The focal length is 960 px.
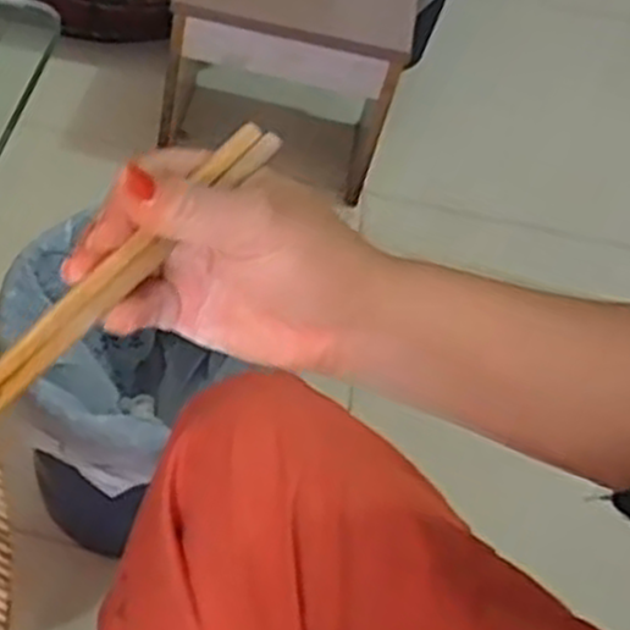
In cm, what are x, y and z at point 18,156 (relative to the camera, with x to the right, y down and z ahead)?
(-39.7, -21.0, 123.6)

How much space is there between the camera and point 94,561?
3.148ft

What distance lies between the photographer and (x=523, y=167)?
5.364 ft

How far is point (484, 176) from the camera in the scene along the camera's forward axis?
1633 mm

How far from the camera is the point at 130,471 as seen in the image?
75.9 centimetres

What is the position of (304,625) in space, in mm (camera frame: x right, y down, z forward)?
(-8, 150, 507)

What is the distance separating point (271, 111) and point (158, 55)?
0.199 m

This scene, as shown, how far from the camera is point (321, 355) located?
1.281 feet

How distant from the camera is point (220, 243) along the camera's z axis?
0.353m

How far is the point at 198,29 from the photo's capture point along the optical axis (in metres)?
1.106

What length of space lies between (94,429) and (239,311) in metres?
0.385

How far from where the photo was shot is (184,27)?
3.637ft

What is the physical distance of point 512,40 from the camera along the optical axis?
5.215ft

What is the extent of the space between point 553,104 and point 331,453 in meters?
1.240

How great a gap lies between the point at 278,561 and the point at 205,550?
0.182ft

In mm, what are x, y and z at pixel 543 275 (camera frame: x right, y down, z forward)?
(314, -63, 1433)

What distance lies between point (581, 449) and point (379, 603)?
13.7 centimetres
